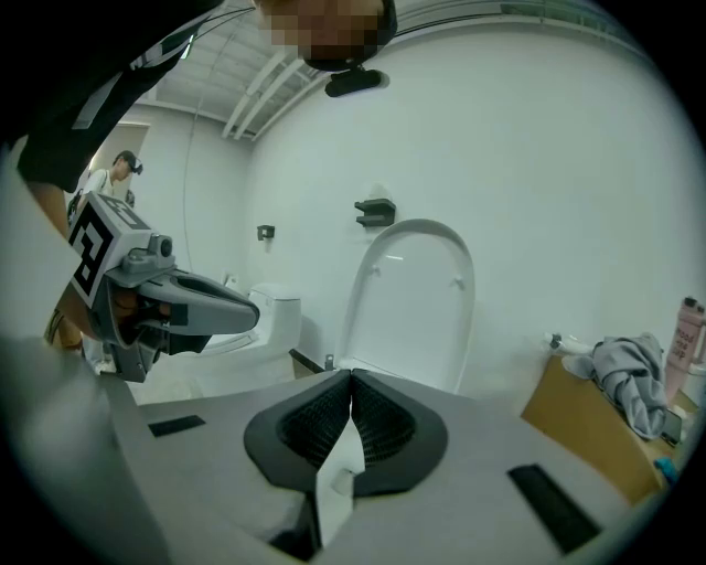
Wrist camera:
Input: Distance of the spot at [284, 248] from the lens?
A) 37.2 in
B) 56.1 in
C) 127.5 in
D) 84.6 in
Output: B
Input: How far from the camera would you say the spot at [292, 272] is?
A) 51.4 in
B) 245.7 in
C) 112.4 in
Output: A
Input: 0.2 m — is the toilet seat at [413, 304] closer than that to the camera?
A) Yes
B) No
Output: B
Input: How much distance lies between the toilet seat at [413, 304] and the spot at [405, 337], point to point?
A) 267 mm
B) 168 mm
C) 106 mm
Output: C
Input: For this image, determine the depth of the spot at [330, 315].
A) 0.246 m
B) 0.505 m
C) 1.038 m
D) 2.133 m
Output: C
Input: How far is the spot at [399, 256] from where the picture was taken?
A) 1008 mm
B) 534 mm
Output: B
